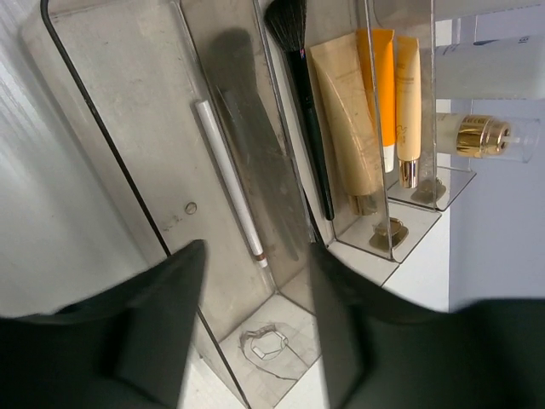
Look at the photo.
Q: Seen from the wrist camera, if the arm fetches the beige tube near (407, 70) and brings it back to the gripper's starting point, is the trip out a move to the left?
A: No.
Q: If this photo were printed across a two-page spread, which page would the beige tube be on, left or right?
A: Right.
